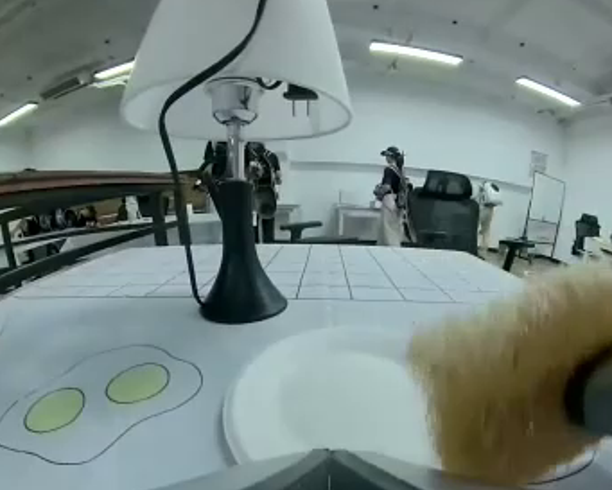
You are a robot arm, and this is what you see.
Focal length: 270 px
Where in the image do you see a plate, and how far from the camera (in centimeters)? (316, 395), 14.8 centimeters
Looking at this photo, what's the depth of the spot at (541, 191)? About 438.8 centimeters from the camera.
